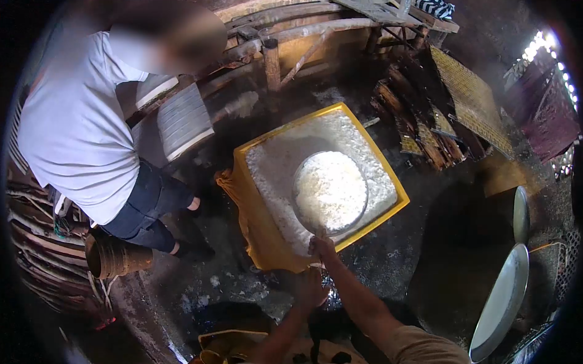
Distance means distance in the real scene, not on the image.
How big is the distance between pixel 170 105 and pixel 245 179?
666 mm

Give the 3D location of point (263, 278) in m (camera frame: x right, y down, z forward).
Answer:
(-0.197, 0.667, 1.180)

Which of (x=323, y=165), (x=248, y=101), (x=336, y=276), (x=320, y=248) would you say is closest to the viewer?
(x=336, y=276)

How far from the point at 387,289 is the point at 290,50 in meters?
1.918

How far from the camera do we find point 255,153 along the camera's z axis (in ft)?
2.539

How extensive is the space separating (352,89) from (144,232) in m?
1.814

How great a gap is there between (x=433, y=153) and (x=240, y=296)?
4.830 feet

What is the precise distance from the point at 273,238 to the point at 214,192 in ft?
2.681

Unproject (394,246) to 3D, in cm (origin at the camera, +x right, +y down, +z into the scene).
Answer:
(76.2, 47.8, 120.0)

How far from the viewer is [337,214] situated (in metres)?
0.647

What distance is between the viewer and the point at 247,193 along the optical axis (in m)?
0.771

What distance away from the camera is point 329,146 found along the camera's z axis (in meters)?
0.780

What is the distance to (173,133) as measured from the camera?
80.5cm

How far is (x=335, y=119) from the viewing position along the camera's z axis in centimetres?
82.2

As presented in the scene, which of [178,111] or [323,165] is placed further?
[178,111]

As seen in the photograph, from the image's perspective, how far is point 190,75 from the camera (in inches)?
23.43

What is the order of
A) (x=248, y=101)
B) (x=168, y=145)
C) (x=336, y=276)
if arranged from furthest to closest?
(x=248, y=101) → (x=168, y=145) → (x=336, y=276)

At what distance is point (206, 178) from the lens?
4.402 feet

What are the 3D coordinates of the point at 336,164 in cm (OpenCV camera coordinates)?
(15.7, -6.3, 64.8)

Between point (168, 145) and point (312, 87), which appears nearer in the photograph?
point (168, 145)

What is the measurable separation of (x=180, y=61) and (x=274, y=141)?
594 millimetres

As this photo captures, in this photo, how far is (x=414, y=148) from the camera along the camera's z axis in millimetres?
808
